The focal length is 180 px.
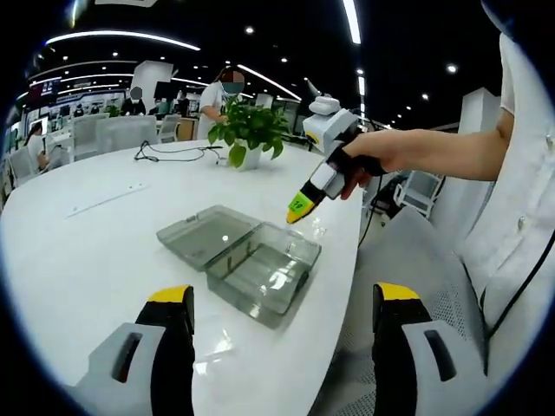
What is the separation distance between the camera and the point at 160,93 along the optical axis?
8.068 feet

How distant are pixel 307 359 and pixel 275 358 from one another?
39 millimetres

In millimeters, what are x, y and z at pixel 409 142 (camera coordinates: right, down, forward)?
(175, -88, 193)

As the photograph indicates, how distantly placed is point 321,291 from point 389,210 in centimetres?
299.4

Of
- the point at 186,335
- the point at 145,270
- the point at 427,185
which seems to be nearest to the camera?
the point at 186,335

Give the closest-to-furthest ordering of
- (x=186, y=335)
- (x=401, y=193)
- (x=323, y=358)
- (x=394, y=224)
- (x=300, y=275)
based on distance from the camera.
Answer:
1. (x=186, y=335)
2. (x=323, y=358)
3. (x=300, y=275)
4. (x=394, y=224)
5. (x=401, y=193)

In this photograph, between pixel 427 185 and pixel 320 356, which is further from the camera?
pixel 427 185

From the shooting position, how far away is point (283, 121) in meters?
0.691

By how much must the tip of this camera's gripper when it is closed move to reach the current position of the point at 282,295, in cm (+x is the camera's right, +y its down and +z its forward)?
(-0.2, 7.1, 13.1)

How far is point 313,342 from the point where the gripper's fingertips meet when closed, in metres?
0.137

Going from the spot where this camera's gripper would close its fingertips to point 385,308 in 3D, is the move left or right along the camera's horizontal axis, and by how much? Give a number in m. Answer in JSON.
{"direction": "right", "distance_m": 0.051}

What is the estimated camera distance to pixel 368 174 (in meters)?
0.265

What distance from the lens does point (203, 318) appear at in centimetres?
18.0

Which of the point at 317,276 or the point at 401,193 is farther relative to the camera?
the point at 401,193

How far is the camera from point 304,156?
4.751ft

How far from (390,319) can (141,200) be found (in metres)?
0.506

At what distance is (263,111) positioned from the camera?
2.126ft

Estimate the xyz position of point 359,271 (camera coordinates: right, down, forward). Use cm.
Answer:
(16.0, 13.2, 33.2)

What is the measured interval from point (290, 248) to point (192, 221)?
187mm

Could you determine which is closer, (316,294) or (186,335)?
(186,335)

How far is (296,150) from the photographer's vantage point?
1.704 metres

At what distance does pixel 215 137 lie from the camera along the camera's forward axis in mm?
643

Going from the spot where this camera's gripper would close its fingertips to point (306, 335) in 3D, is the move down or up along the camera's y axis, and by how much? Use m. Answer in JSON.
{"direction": "down", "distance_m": 0.107}

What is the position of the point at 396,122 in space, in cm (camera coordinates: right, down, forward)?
(383.0, -279.0, 468.9)

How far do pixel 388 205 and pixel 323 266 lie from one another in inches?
117.47

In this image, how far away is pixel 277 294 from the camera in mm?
245

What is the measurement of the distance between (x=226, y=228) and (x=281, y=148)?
19.96 inches
